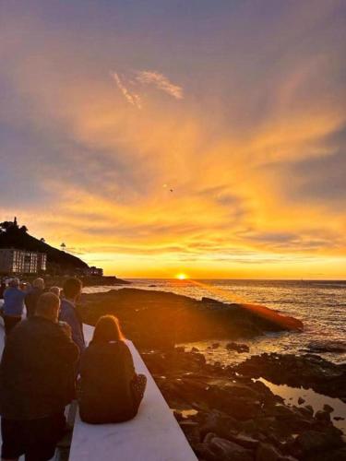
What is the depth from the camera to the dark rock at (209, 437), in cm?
712.7
